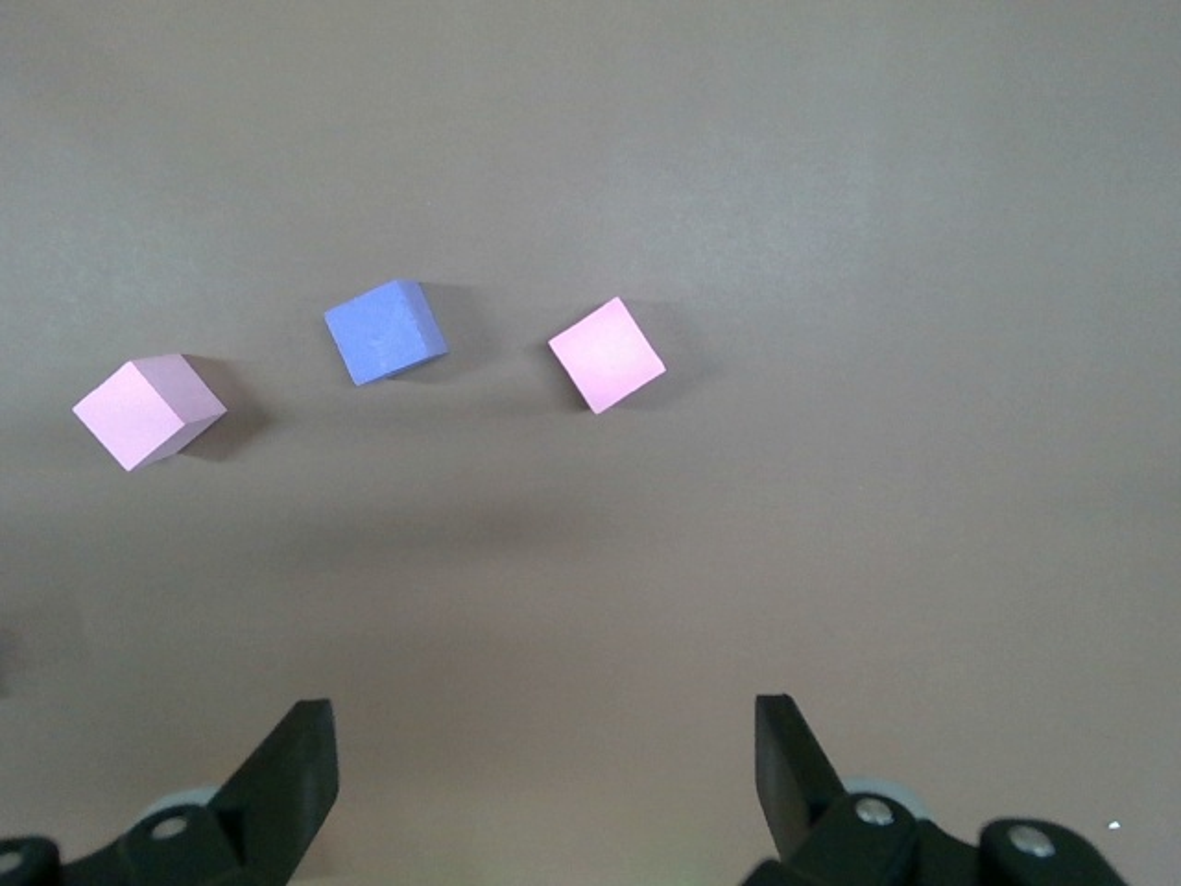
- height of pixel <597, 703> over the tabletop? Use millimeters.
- Relative to the tabletop, the height of pixel <597, 703> is 0 mm.
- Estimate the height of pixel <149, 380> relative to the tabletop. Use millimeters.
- Pixel <149, 380> is 60 mm above the tabletop.
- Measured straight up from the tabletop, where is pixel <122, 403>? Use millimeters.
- Pixel <122, 403> is 61 mm above the tabletop.
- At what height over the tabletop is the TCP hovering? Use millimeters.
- The tool tip's height over the tabletop is 417 mm.
